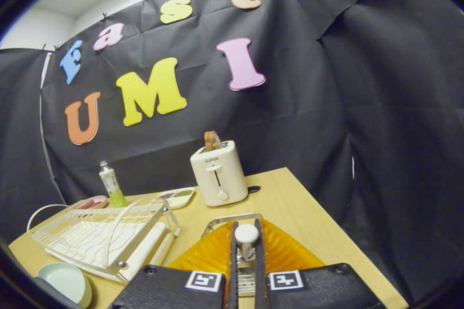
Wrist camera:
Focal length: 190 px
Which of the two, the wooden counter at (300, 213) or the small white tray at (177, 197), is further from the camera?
Comparing how far the wooden counter at (300, 213) and the small white tray at (177, 197) are from the camera, the farther is the small white tray.
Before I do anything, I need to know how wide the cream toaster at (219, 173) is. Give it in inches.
The estimated width of the cream toaster at (219, 173) is 5 in.
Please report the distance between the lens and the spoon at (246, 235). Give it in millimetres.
From the viewpoint of this photo, the spoon at (246, 235) is 107 mm away.
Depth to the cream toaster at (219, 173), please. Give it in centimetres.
Relative to the camera, the cream toaster at (219, 173) sits at a depth of 45 cm.
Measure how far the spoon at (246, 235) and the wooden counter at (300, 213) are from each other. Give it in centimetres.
As the crow flies, the spoon at (246, 235) to the wooden counter at (300, 213) is 26 cm.
